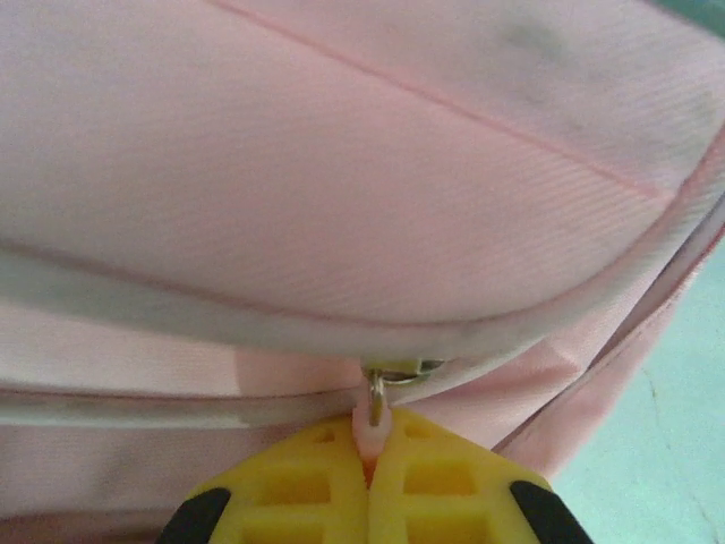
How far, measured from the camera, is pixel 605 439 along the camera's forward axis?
16.6 cm

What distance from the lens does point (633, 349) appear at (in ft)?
0.531

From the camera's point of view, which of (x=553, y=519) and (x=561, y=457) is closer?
(x=553, y=519)

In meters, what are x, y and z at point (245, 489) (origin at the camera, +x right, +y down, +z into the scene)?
(-0.017, 0.031, 0.063)

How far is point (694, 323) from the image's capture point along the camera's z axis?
176mm

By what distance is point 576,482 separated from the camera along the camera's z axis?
16.3cm

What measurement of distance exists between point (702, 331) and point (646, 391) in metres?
0.036

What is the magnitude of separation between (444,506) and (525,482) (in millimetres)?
13

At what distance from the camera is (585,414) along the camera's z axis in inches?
6.18

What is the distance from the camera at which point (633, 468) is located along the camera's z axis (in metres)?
0.169

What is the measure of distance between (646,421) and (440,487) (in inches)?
5.53

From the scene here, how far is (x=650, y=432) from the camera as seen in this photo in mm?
171

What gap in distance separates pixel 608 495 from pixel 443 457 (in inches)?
5.31

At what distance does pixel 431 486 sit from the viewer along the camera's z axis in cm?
7.1

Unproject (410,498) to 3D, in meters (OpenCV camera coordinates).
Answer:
(0.007, 0.031, 0.061)

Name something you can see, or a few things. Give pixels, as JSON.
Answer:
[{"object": "metal slider", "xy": [400, 370]}]

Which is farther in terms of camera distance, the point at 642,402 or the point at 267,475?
the point at 642,402

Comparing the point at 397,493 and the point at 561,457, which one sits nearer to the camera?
the point at 397,493
